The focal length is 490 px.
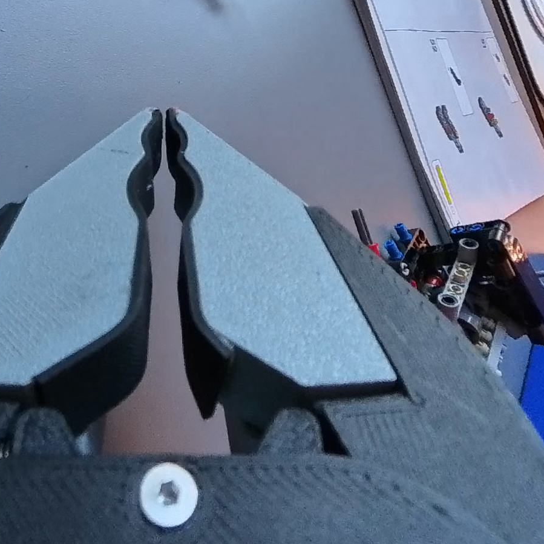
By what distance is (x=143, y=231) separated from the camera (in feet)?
0.291

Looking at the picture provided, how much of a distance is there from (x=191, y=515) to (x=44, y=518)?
0.015m

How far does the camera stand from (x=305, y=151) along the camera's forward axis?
0.224 m

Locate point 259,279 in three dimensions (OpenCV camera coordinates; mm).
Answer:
(-3, 0, 84)

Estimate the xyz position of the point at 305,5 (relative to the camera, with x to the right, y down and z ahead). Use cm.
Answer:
(1.8, -13.9, 24.1)

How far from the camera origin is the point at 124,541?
0.169ft

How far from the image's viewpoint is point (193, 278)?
0.081 meters

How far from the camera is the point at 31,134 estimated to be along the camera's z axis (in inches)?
5.07

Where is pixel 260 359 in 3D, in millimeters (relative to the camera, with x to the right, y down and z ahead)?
(-3, 11, 73)

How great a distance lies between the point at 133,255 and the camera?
3.25 inches

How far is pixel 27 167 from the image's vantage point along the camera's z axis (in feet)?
0.418

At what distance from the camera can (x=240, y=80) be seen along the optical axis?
19.8 cm

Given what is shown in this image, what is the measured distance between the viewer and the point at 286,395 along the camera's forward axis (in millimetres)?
71
